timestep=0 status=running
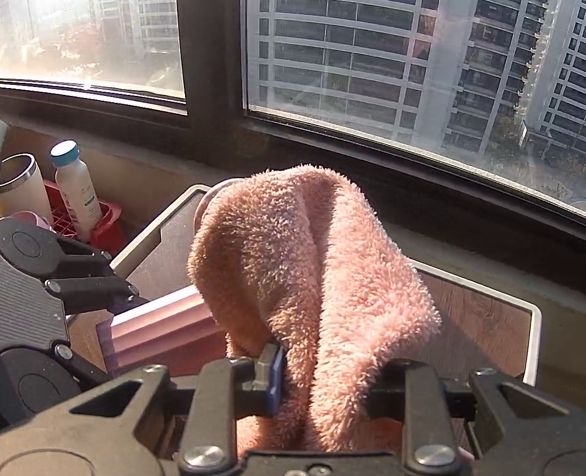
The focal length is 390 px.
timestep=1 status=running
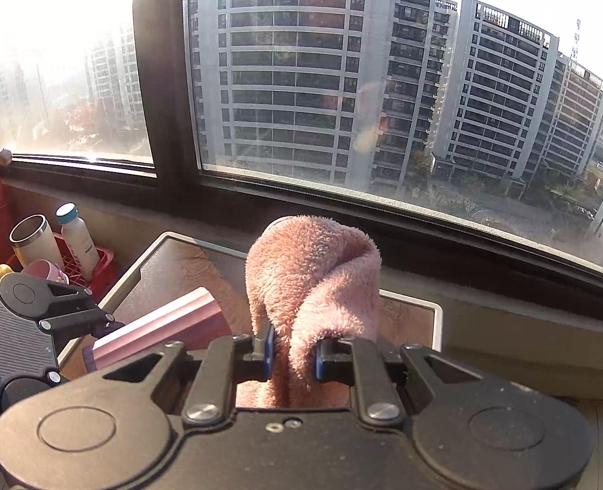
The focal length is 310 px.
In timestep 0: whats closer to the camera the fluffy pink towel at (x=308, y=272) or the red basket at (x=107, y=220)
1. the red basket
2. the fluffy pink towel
2
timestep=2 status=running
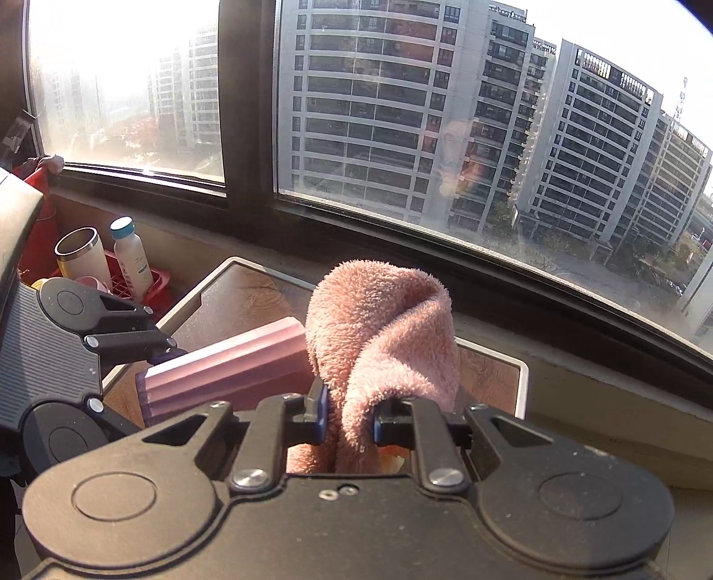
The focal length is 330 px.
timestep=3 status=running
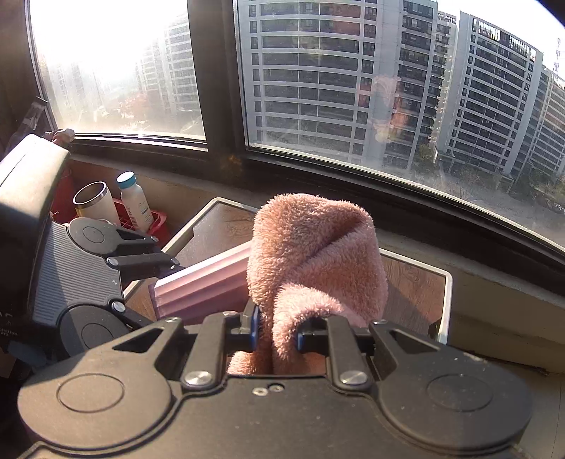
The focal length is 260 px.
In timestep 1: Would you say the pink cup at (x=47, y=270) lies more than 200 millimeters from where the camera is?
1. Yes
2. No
1
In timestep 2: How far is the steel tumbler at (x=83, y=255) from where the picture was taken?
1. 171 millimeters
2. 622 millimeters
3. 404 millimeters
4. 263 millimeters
3
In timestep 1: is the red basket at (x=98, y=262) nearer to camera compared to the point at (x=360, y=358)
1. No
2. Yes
1
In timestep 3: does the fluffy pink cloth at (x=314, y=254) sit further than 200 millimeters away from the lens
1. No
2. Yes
1
